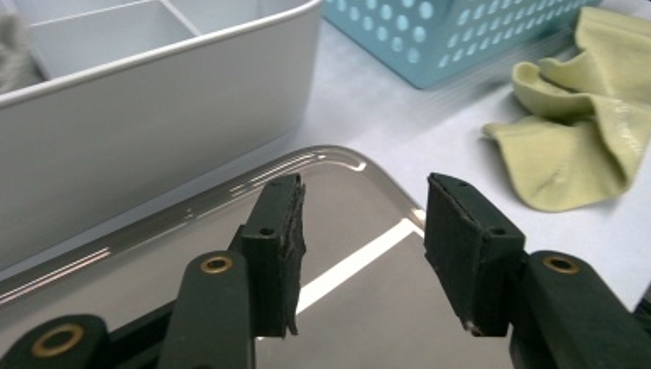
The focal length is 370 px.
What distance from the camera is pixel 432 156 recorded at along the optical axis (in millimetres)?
217

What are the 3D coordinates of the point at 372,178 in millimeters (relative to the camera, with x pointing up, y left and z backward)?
(3, -26, -199)

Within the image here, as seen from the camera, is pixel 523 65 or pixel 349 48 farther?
pixel 349 48

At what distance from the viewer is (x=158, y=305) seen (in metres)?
0.15

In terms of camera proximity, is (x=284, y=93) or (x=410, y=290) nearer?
(x=410, y=290)

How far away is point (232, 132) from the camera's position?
178mm

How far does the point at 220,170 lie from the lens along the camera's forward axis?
192 millimetres

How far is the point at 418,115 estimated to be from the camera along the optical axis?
238 mm

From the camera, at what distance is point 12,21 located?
12.8 centimetres

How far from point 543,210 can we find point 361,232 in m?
0.10

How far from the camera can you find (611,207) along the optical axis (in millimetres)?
207

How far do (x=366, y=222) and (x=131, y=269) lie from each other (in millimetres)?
107

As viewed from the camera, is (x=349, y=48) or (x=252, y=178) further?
(x=349, y=48)

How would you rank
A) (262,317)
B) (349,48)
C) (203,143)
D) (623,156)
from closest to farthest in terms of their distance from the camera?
(262,317), (203,143), (623,156), (349,48)

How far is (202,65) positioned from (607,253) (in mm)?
214

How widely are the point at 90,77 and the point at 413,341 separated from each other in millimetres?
149

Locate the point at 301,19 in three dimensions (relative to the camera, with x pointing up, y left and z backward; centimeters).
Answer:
(6.9, 1.0, -15.4)

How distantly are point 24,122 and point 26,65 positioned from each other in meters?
0.03

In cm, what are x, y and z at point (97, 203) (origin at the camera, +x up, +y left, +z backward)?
(-0.8, 9.5, -15.3)

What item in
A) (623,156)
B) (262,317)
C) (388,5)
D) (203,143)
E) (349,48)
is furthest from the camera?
(349,48)

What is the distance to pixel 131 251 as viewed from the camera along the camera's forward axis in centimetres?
15.9

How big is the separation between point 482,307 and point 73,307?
150mm

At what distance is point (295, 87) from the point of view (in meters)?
0.18
